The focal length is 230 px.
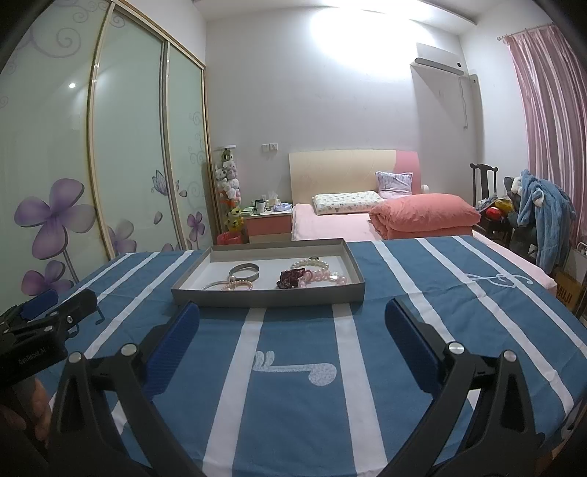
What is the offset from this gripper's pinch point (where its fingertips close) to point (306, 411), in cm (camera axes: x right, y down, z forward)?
(1.2, 12.8, 4.0)

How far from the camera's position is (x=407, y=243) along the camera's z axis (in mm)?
529

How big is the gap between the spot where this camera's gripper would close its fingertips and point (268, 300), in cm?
21.5

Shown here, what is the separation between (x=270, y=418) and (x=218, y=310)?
0.678 ft

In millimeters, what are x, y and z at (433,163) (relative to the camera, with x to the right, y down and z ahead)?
(1687, -910, 2199)

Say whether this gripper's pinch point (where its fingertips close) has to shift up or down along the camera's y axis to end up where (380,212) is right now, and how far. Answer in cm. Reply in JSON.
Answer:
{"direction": "up", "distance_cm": 21.3}

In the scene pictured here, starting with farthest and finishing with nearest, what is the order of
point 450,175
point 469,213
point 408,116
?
point 450,175
point 408,116
point 469,213

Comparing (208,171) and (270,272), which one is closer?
(270,272)

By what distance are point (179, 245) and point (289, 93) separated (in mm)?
1867

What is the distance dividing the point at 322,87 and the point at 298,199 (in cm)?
128.2

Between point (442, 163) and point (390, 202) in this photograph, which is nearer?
point (390, 202)

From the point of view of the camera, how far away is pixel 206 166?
219.3 centimetres

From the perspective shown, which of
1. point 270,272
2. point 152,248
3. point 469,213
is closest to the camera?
point 270,272

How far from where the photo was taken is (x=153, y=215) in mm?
1328

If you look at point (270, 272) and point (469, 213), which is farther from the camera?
point (469, 213)

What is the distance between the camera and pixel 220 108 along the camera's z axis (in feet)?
6.849

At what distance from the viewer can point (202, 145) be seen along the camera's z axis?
6.834ft

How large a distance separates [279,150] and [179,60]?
4.710 feet

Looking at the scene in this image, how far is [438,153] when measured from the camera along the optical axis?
85.01 inches

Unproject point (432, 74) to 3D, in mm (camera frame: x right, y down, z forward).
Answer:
(1747, -2053, 1823)

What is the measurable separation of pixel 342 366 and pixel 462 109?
332.0 centimetres

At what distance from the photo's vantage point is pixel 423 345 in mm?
69

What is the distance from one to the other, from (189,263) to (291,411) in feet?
1.467

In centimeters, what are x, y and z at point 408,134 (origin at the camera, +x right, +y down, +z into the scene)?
(131.4, -119.2, 212.2)

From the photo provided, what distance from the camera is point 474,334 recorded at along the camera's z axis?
0.209 metres

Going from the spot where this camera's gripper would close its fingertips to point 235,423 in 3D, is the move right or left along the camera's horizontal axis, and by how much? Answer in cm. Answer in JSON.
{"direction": "left", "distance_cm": 5.5}

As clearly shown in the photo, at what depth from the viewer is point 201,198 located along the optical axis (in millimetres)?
2082
